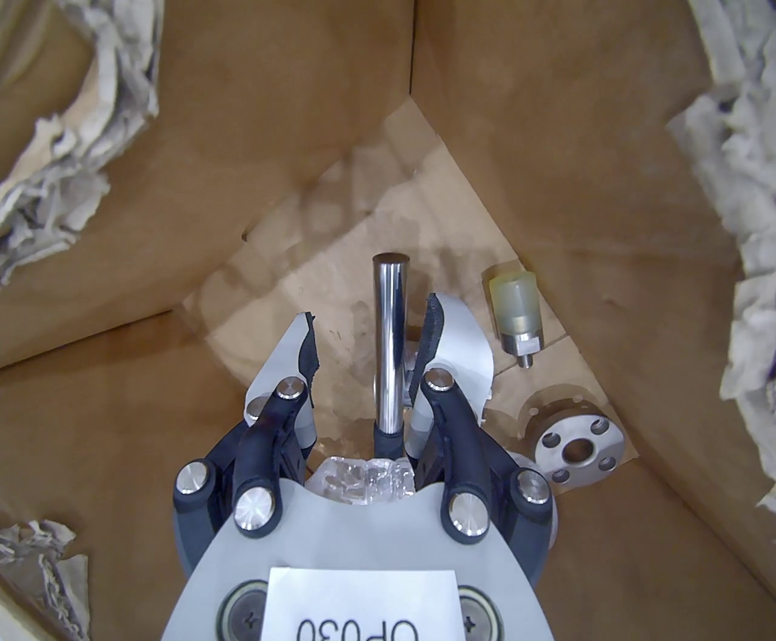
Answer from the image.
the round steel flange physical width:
5.8 cm
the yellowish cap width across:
2.7 cm
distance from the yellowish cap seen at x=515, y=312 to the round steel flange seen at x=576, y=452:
10.9 cm
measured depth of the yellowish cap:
16.8 cm
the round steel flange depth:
18.5 cm
